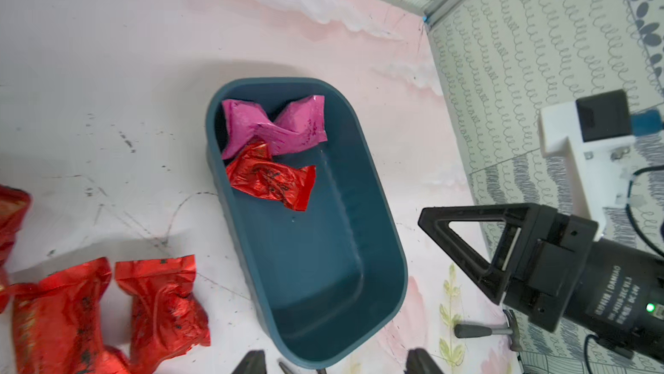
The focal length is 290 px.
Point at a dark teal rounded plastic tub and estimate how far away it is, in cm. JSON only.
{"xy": [322, 261], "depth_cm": 33.0}
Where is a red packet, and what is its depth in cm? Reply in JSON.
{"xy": [169, 318], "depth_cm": 21.4}
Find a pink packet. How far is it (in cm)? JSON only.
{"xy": [294, 133], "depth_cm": 27.9}
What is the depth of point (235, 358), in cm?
25.9
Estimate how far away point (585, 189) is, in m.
0.194
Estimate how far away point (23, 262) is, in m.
0.200
